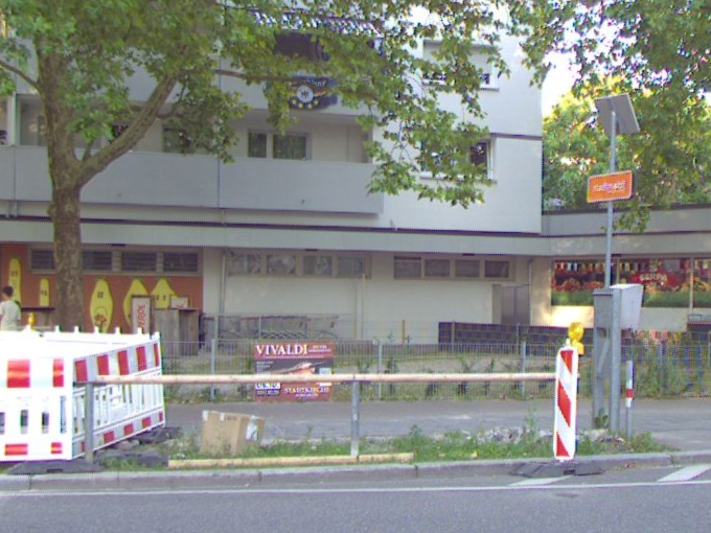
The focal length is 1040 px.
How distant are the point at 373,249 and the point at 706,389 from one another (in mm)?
14714

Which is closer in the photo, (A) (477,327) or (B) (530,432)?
(B) (530,432)

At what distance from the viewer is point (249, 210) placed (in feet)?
98.0

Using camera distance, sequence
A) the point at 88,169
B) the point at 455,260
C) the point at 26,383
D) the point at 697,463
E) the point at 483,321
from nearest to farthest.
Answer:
the point at 26,383 → the point at 697,463 → the point at 88,169 → the point at 483,321 → the point at 455,260

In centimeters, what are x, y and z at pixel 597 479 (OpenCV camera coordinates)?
(217, 183, 923)

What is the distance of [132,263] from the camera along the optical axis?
1147 inches

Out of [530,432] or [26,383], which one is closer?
[26,383]

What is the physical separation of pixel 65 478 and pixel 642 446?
592cm

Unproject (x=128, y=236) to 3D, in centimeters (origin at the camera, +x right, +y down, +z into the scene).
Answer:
(-590, -74, 2700)

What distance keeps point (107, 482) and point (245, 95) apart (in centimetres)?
2158

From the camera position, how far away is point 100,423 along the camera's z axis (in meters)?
10.1

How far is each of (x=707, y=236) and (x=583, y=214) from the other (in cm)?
500

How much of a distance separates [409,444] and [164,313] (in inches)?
548

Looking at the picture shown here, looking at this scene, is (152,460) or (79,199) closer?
(152,460)

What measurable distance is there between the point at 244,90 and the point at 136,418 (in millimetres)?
19838

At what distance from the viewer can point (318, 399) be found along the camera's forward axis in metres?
15.1

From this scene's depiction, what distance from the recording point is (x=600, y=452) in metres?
10.5

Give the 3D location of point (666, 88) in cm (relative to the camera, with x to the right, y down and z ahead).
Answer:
(680, -373, 2280)

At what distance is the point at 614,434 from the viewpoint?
11.5m

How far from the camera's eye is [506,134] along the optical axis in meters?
32.3

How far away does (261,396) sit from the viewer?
15133 mm

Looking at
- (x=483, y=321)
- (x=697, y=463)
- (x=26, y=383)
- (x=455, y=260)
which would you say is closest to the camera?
(x=26, y=383)

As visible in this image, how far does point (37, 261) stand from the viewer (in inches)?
1117
